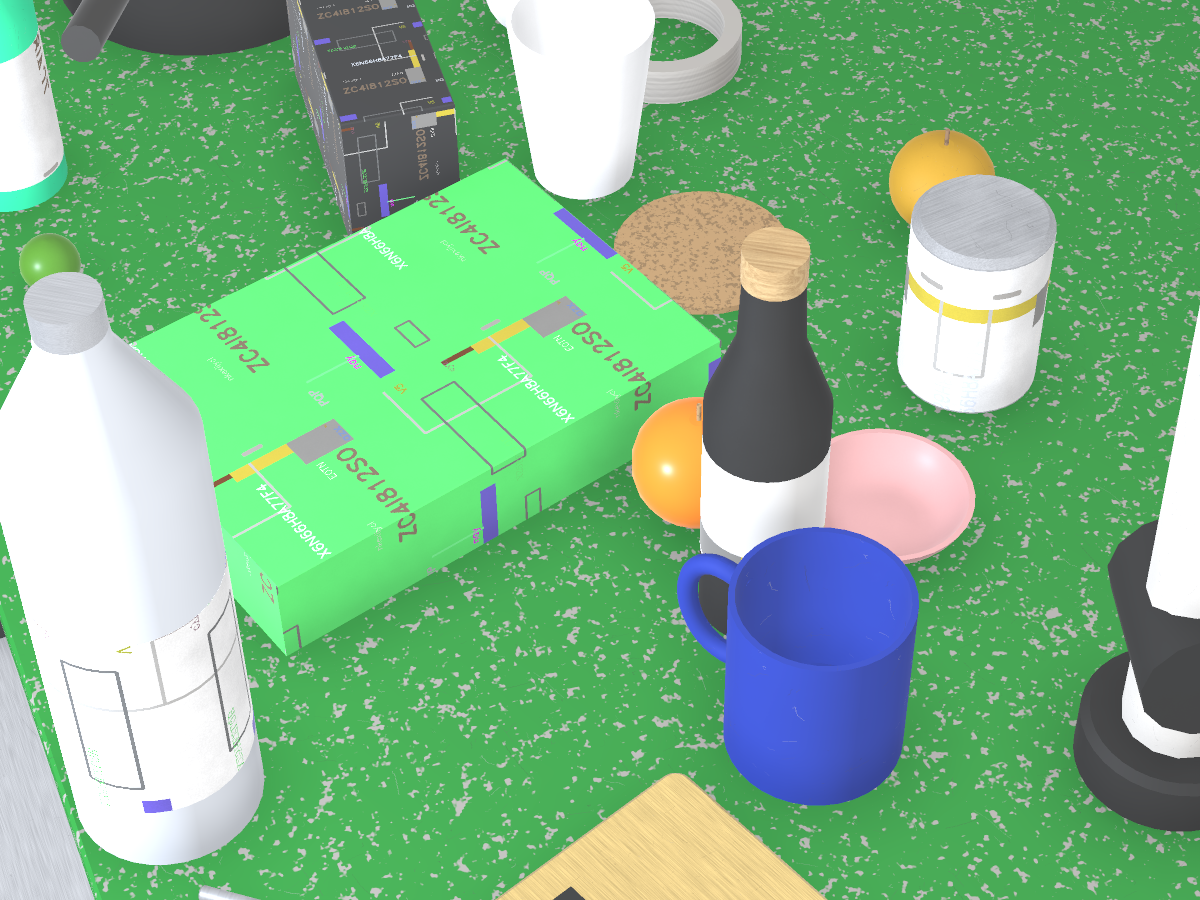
How far is the cup seen at <581, 97> from where the picture was taken?
Options: 3.04 metres | 1.44 metres

1.44 metres

Say the depth of the coaster seen at <693, 246>.
Options: 1.47 metres | 0.99 metres

1.47 metres

nearer the camera? the ball seen at <48, 257> or the bottle seen at <126, 586>
Options: the bottle | the ball

the bottle

Tell me how far into the scene the spot at pixel <208, 300> sits, measured from the camera.
Options: 2.34 metres | 1.44 metres | 0.89 metres

1.44 metres

What depth does the camera see the spot at pixel <836, 667> at?
Options: 1.13 metres | 0.22 metres | 0.66 metres | 0.38 metres

1.13 metres

How far is the spot at pixel <570, 580> from where the picture was taken?
Options: 2.72 metres | 1.30 metres

1.30 metres

Estimate the distance between the camera and the spot at pixel <425, 12>.
Options: 0.34 metres | 0.15 metres | 1.63 metres | 0.74 metres

1.63 metres

Estimate the camera's range to the spot at pixel <795, 551>.
Options: 1.19 metres | 0.73 metres | 1.96 metres | 0.44 metres

1.19 metres

